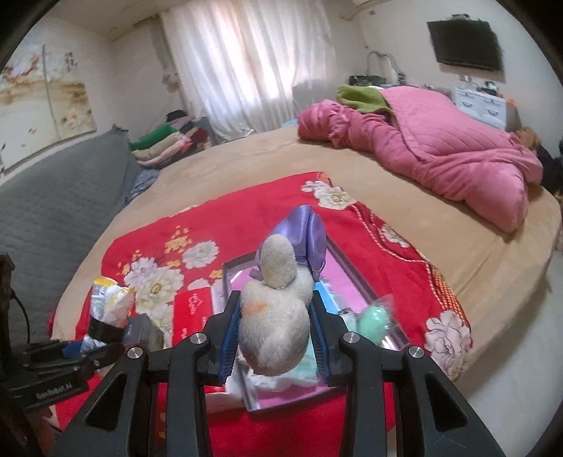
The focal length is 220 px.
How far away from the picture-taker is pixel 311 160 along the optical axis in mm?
897

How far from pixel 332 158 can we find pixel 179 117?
7.592 ft

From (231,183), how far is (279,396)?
31.93 inches

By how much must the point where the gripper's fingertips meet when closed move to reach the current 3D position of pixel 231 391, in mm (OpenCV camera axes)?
(-53, 135, 70)

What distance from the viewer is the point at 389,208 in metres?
0.51

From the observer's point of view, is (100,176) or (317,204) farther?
(100,176)

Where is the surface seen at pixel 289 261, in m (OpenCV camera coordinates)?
(0.006, 0.010, 0.104)

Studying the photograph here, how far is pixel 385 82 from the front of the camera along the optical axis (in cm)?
225.8

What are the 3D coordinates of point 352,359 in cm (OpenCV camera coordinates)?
(2.7, 4.4, 6.8)

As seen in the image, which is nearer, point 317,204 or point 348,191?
point 317,204

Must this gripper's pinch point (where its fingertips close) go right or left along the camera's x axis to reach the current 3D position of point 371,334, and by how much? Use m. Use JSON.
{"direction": "right", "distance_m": 0.117}

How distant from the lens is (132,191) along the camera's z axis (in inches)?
50.96

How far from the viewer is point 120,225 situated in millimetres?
889

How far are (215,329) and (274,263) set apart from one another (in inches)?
1.63

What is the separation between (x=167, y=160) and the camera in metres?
1.69

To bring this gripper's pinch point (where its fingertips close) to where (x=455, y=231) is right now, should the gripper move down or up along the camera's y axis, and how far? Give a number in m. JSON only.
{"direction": "up", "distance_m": 0.058}

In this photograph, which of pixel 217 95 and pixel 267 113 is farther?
pixel 267 113

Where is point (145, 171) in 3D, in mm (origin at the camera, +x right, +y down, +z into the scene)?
(-1102, -583, 1511)

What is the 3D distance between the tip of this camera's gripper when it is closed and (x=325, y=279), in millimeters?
270

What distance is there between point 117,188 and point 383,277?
1594 mm

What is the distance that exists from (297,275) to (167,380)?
78 millimetres

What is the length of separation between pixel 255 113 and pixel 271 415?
287.3 centimetres

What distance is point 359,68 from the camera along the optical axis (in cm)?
230.6

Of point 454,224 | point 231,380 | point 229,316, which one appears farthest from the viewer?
point 454,224

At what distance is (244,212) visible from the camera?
646mm

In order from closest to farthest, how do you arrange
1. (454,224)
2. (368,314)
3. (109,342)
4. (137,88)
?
(109,342) → (368,314) → (454,224) → (137,88)

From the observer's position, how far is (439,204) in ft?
1.54
